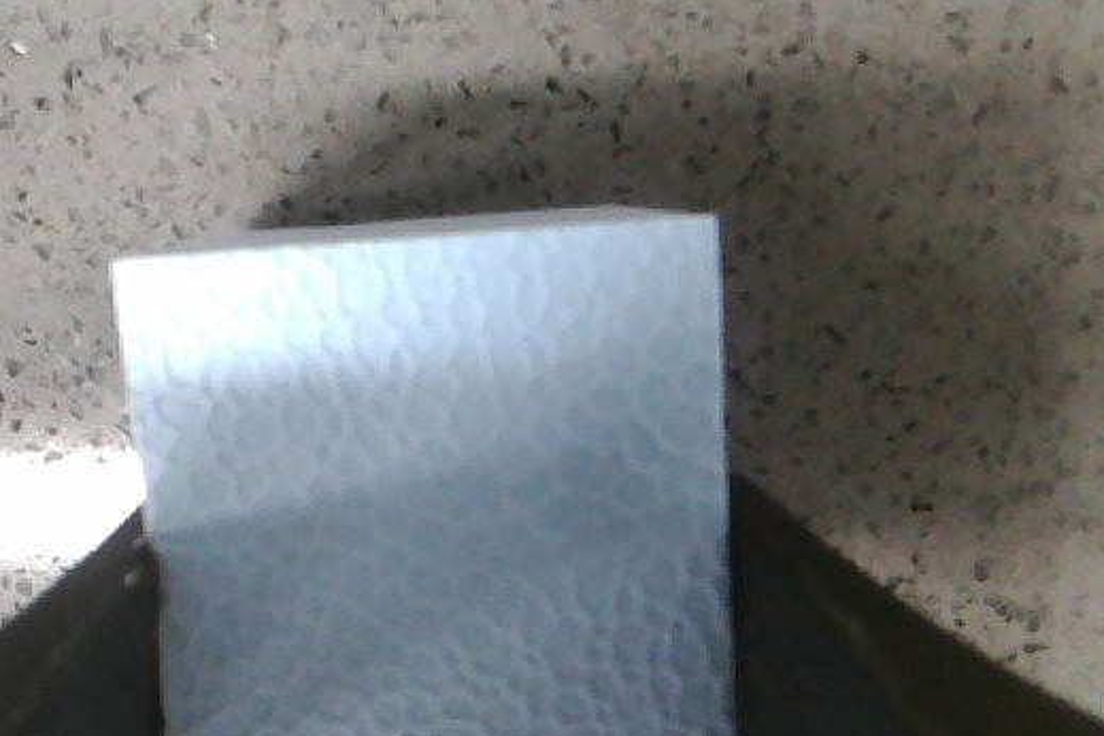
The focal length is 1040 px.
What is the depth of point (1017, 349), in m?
0.163
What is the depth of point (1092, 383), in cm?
16.3
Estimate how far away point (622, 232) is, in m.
0.103
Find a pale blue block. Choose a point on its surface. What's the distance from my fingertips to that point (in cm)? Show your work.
Where the fingertips would meet: at (462, 567), depth ≈ 11.7 cm
Pale blue block: at (430, 441), depth ≈ 10.3 cm
Ahead = object depth - fingertip depth = 10.3 - 11.7 = -1.4 cm
Right of the fingertips ≈ -0.4 cm
Down from the fingertips ≈ -1.6 cm
Total distance = √(ahead² + right² + down²) = √((-1.4)² + (-0.4)² + (-1.6)²) = 2.2 cm
